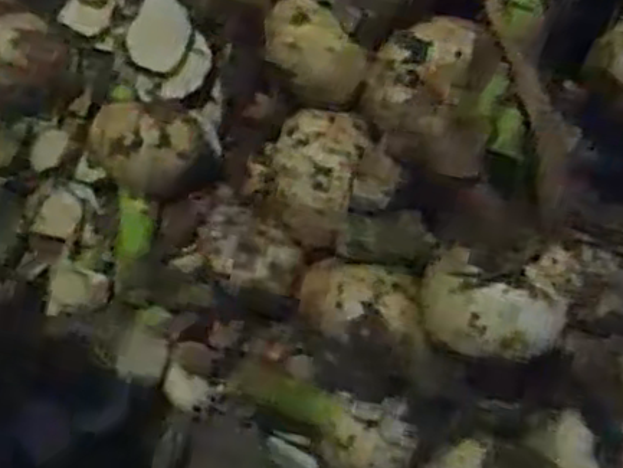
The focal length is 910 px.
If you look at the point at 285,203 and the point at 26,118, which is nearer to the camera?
the point at 285,203

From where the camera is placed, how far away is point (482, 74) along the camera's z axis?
0.348 m

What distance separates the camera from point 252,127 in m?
0.471

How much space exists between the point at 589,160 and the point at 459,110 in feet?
0.167

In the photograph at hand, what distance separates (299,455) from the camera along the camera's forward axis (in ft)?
1.521

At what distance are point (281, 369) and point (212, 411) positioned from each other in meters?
0.060

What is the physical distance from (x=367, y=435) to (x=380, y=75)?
0.535 ft

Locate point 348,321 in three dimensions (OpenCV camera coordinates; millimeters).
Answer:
(14, 35, 372)

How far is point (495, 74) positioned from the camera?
1.130 ft

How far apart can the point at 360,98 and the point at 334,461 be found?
0.170 meters

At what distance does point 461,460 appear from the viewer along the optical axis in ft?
1.409

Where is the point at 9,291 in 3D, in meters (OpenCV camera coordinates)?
(-0.156, 0.030, 0.458)

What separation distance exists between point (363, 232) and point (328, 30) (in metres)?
0.081

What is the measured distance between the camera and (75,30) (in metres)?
0.489

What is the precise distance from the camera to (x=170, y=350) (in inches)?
18.17

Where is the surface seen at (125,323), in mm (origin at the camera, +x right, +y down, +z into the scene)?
(-95, 46, 462)

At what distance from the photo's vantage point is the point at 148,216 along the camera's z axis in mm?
447

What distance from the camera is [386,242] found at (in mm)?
370

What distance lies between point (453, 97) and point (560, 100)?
0.037 meters

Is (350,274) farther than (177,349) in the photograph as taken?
No
